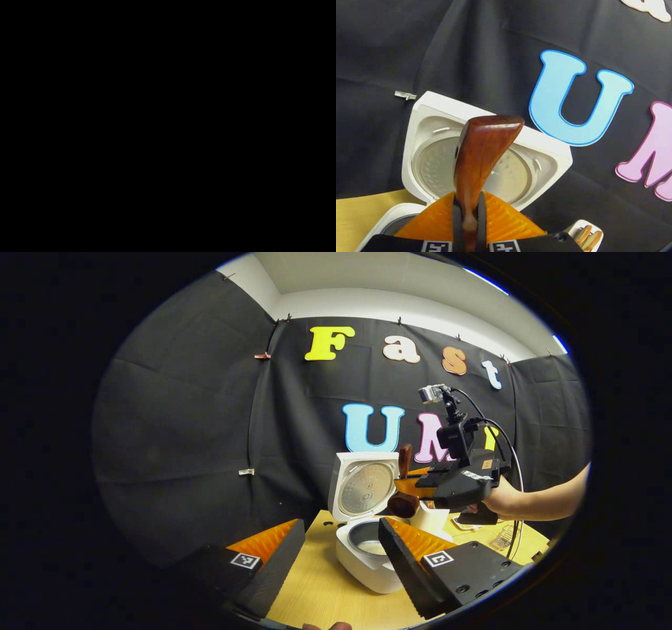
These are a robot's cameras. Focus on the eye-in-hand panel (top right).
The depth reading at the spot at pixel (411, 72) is 26.8 in.
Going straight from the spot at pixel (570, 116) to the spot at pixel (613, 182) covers 12.8 in.
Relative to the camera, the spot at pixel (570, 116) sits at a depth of 23.4 in.
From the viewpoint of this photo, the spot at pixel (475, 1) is 25.2 in away.
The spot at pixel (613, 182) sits 21.4 in from the camera.
